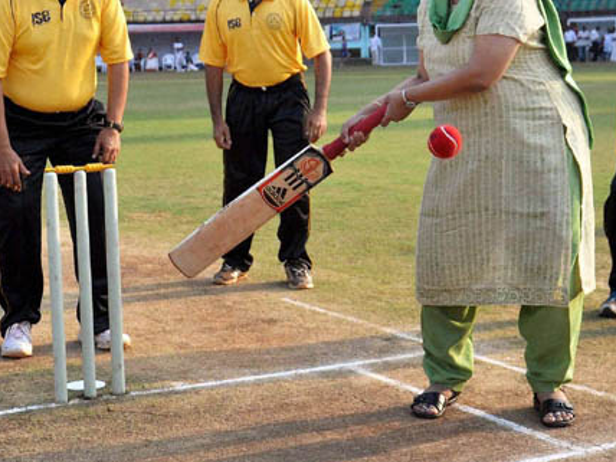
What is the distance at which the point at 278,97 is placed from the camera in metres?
7.78

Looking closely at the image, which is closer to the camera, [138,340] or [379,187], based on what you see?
[138,340]

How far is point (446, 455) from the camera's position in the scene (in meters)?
4.48

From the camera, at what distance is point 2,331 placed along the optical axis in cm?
601

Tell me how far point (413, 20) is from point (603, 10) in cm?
765

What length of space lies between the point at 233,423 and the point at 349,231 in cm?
490

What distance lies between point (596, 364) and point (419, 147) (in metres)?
10.7

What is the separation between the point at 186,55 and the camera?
4945 centimetres

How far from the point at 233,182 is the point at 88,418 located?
10.8ft

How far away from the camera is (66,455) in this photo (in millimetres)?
4412

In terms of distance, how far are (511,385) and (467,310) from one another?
1.92 ft

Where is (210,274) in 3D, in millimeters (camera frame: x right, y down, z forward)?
(-674, 300, 8044)

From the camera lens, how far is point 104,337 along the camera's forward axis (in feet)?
19.8

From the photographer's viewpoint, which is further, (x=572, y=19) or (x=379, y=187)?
(x=572, y=19)

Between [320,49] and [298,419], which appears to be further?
[320,49]

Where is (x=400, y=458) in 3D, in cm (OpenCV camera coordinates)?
(35, 85, 445)

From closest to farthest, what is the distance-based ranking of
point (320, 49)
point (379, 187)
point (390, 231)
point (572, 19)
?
point (320, 49) < point (390, 231) < point (379, 187) < point (572, 19)

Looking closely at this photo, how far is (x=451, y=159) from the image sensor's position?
4.87m

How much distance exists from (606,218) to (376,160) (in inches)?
308

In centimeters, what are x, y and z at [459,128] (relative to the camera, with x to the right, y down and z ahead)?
(62, -42, 484)

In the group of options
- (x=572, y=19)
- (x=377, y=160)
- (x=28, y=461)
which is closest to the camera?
(x=28, y=461)

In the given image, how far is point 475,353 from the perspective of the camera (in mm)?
5954

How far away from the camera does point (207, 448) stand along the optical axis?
4.53 meters
